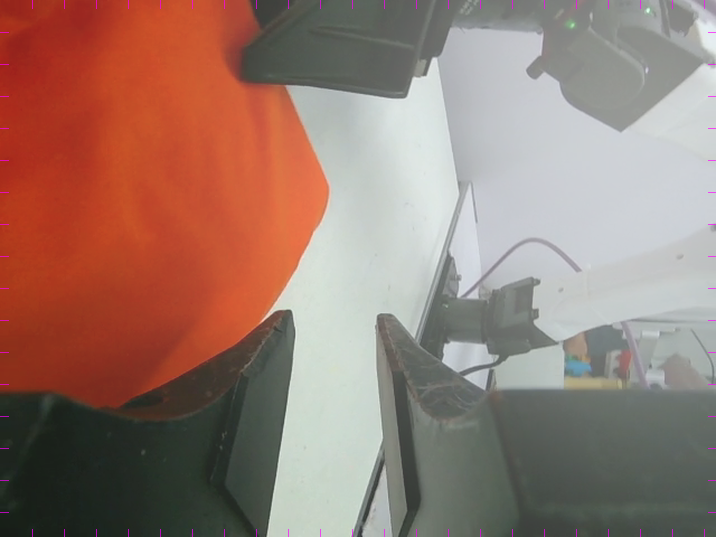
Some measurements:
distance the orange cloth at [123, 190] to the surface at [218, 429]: 113 millimetres.
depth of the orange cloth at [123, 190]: 154 millimetres.
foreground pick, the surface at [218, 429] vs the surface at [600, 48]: The surface at [218, 429].
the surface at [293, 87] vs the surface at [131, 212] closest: The surface at [131, 212].
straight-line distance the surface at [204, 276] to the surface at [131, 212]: 42 millimetres.
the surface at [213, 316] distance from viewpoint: 193 millimetres.
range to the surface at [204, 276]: 188 millimetres.
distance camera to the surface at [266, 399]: 110 millimetres.
